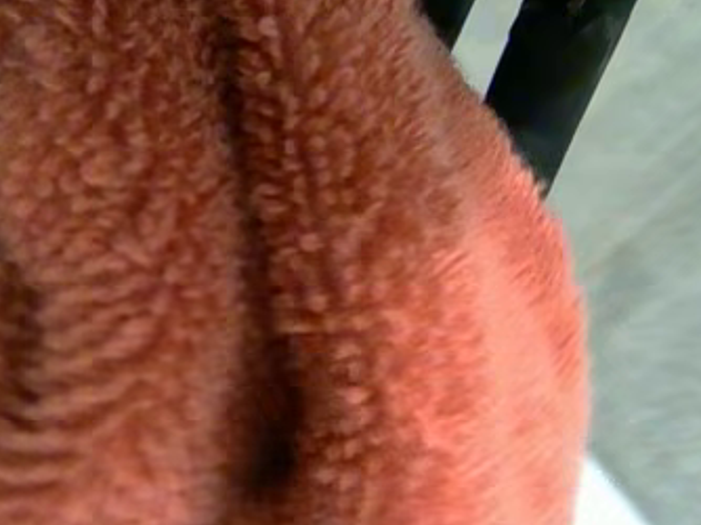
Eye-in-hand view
Operator: I want to know how far the point at (666, 349) is from the camera.
a: 944 mm
b: 436 mm
c: 642 mm
d: 297 mm
Robot: c
Operator: What is the depth value of the point at (674, 85)?
a: 661 mm
b: 351 mm
c: 186 mm
Robot: a
Operator: What's the length of the vector from the point at (674, 85) to the point at (695, 89)?
a: 26 mm
b: 15 mm
Robot: b
Operator: distance from camera to the point at (660, 106)?
a: 1249 mm
b: 664 mm
Robot: b
Operator: Determine the distance from the point at (660, 106) to the point at (666, 349).
a: 352 mm
b: 183 mm
Robot: b
Operator: I'd like to know the distance between the point at (683, 206) and the point at (674, 521).
a: 125 mm
b: 69 mm
c: 226 mm
Robot: c
Operator: Report the depth value at the point at (674, 521).
a: 88 mm
b: 625 mm
c: 325 mm
d: 169 mm
Robot: b
Operator: how far away is the point at (683, 206) from the camera in this shot
a: 1289 mm
b: 2557 mm
c: 650 mm
d: 328 mm
Robot: c
